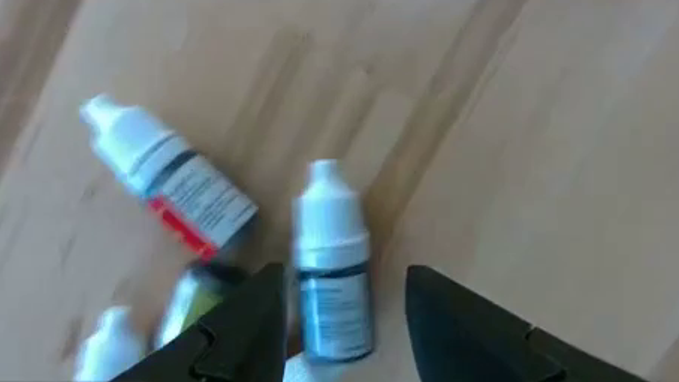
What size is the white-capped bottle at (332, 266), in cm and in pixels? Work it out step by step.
Actual size ~ 4.9 cm
Endpoints: (328, 160), (337, 359)
Size in the image = sqrt((337 - 328)**2 + (359 - 160)**2) = 199 px
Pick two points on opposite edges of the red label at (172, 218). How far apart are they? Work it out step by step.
Actual size ~ 1.9 cm
Endpoints: (151, 198), (212, 256)
Size in the image = sqrt((212 - 151)**2 + (256 - 198)**2) = 84 px
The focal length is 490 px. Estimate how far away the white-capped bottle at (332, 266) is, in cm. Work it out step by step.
Depth = focal length * actual size / size in the image = 490 * 4.9 / 199 = 12.1 cm
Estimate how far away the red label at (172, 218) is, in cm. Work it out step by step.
Depth = focal length * actual size / size in the image = 490 * 1.9 / 84 = 11.1 cm
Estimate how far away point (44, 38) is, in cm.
12.3
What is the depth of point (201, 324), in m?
0.075
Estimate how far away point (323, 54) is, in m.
0.122
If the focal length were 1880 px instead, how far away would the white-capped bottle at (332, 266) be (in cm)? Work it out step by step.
Depth = focal length * actual size / size in the image = 1880 * 4.9 / 199 = 46.3 cm
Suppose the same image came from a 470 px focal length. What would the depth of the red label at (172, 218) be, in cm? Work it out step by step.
Depth = focal length * actual size / size in the image = 470 * 1.9 / 84 = 10.6 cm
